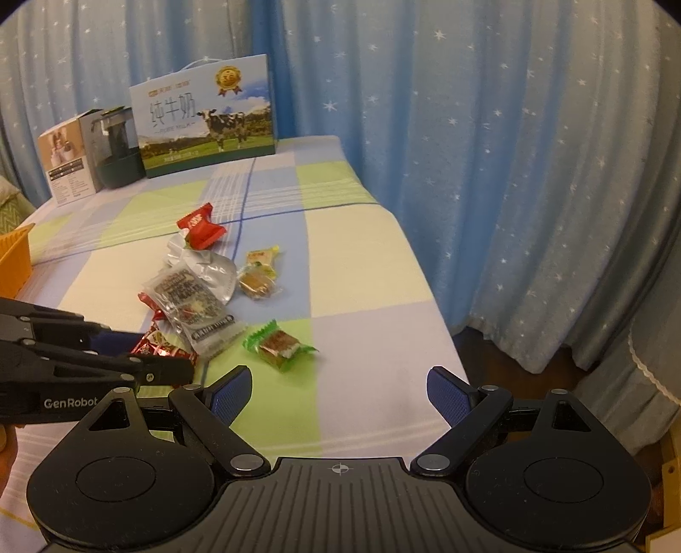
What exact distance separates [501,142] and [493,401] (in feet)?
2.679

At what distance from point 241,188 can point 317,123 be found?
37.7 centimetres

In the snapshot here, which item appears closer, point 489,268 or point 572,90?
point 572,90

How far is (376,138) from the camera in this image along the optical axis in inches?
27.38

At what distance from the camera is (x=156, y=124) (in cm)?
47.3

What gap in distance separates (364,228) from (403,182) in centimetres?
51.2

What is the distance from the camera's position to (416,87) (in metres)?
0.602

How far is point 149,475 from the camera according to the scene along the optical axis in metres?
0.047

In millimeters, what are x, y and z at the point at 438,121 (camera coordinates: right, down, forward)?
(229, -403, 638)

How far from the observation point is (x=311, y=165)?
498 millimetres

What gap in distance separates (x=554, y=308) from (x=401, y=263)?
852mm

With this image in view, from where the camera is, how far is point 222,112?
0.490m

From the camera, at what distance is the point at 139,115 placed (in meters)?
0.452

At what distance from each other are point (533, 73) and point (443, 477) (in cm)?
86.9

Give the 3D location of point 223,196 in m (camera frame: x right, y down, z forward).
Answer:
(-0.165, -0.139, 0.417)

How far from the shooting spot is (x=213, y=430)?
0.067 metres

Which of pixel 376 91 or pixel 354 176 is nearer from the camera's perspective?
pixel 354 176

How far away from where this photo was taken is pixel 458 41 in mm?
497

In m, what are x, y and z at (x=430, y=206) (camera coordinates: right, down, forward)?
(0.238, -0.230, 0.787)

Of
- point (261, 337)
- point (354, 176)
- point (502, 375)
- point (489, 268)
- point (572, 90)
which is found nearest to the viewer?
point (261, 337)

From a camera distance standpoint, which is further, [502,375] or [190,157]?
[502,375]

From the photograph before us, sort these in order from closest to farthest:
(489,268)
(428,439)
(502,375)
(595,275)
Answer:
(428,439)
(595,275)
(489,268)
(502,375)

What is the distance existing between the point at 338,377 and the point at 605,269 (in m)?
0.934
